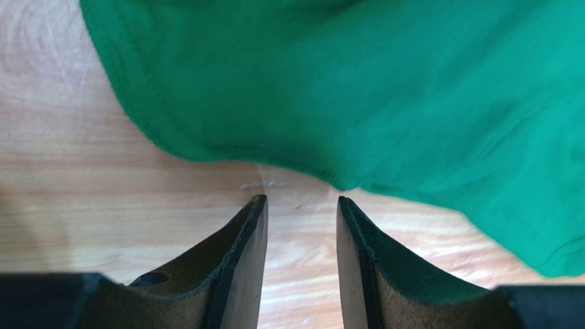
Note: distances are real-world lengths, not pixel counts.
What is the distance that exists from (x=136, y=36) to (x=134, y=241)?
74mm

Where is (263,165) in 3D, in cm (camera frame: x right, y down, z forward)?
(-1.1, 0.0, 14.7)

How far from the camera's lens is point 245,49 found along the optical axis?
0.124 metres

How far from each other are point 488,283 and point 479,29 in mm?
153

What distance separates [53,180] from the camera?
127mm

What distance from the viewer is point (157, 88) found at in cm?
12.2

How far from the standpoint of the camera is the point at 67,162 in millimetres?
126

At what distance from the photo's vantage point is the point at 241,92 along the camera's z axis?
129mm

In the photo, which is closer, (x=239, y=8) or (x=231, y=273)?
(x=231, y=273)

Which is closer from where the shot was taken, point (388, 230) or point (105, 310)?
point (105, 310)

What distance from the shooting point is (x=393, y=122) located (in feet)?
0.501

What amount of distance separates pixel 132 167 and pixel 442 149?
12.4 centimetres

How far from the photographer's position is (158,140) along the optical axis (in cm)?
13.0

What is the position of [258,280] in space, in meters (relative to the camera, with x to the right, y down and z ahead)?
(-0.009, 0.033, 0.112)

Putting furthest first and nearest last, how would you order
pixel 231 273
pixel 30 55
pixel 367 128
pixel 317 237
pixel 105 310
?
1. pixel 317 237
2. pixel 367 128
3. pixel 30 55
4. pixel 231 273
5. pixel 105 310

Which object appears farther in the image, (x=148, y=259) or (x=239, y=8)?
(x=148, y=259)

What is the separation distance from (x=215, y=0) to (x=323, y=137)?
2.36 inches

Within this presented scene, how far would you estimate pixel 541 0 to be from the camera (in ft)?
0.480

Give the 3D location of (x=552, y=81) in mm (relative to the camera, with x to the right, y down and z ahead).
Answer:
(115, -37, 167)

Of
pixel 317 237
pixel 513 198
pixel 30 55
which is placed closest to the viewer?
pixel 30 55

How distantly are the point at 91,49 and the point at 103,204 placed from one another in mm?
53

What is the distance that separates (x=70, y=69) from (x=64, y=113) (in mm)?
14

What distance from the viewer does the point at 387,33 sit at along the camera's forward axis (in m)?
0.135
